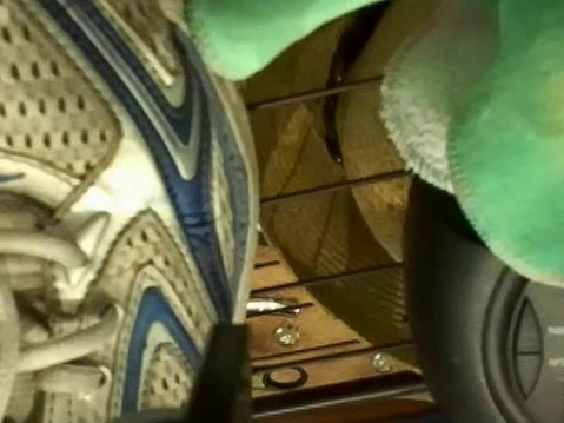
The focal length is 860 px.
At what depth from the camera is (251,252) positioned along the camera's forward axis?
244 millimetres

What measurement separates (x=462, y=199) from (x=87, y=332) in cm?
9.1

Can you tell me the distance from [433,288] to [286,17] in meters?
0.081

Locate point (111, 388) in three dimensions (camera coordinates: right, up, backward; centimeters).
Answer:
(-4.1, -4.2, -20.5)

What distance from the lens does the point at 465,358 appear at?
9.10 inches

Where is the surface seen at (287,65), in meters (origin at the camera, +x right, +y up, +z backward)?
(0.003, 0.065, -0.394)

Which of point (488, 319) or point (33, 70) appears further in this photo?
point (488, 319)

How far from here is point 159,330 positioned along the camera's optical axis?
0.211m

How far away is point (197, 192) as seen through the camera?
8.14 inches

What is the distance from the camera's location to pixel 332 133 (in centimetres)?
40.6

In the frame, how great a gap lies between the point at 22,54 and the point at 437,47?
0.095m

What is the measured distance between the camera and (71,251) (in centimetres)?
19.2

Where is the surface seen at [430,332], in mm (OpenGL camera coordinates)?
(41, -33, -234)

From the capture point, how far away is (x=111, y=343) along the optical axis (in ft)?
0.669

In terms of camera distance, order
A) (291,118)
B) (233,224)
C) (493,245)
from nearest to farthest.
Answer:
1. (493,245)
2. (233,224)
3. (291,118)

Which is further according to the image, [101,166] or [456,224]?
[456,224]

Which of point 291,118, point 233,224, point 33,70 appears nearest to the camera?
point 33,70

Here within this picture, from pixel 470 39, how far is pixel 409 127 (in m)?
0.028

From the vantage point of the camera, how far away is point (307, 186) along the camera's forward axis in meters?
0.404

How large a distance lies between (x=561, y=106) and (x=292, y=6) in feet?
0.209

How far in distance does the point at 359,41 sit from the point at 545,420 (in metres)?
0.202

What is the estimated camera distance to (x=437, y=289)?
0.743 ft
